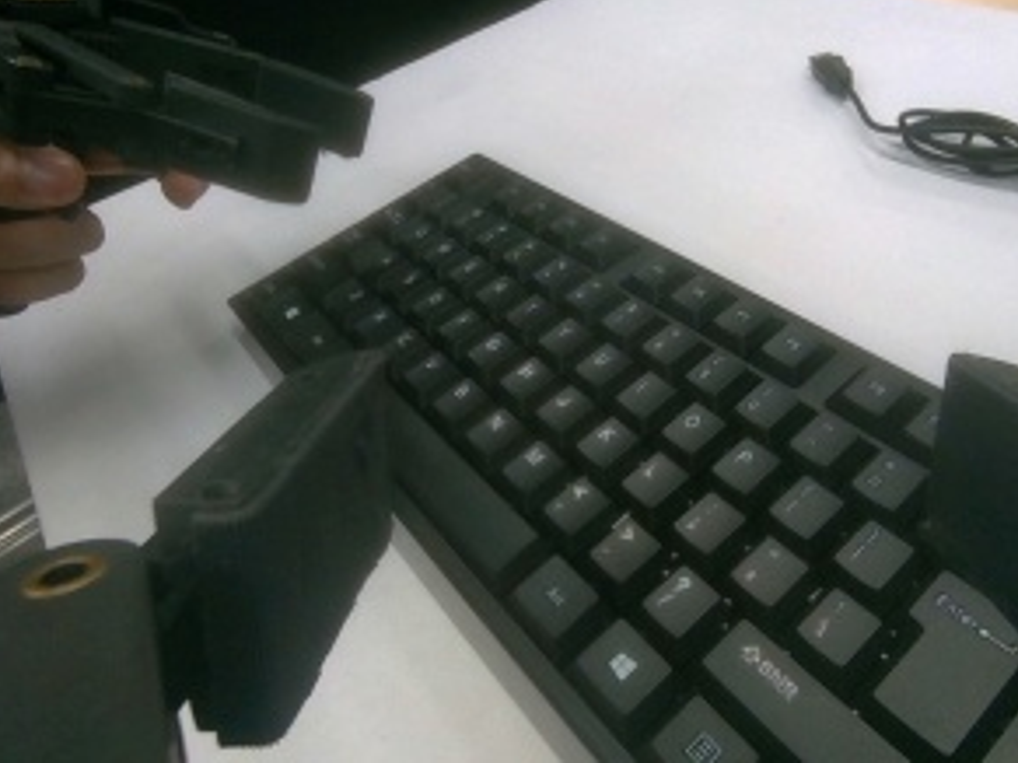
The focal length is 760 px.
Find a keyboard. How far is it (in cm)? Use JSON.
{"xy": [666, 463], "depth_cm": 20.0}
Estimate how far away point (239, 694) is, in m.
0.07
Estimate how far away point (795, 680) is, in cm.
15.5
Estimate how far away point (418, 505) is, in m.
0.21
